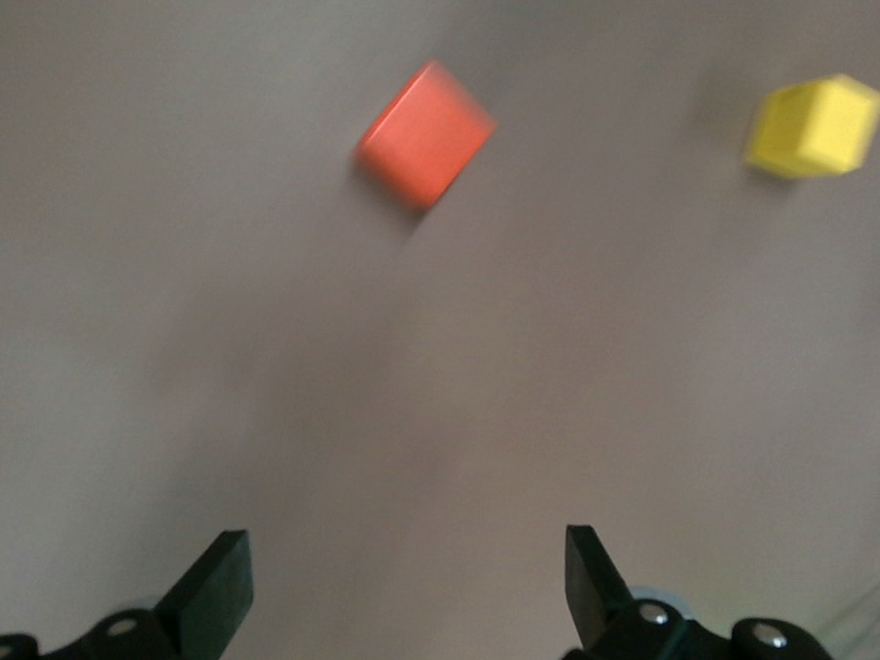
What left/right and up/down correction puts the yellow cube at (813, 127) dead ahead of the jaws? A rough figure will do.

Adjust 25 centimetres right and 18 centimetres up.

Along the approach direction, how far is the orange cube at (426, 134) past the fingertips? A rough figure will do.

The orange cube at (426, 134) is 12 centimetres ahead.

Relative to the claw's center line in the wrist camera, how far up or down is the orange cube at (426, 134)? A rough figure will do.

Shift 16 centimetres up to line up.

Along the approach direction, how far is the yellow cube at (813, 127) past the fingertips? A rough figure will do.

Looks like 20 centimetres.

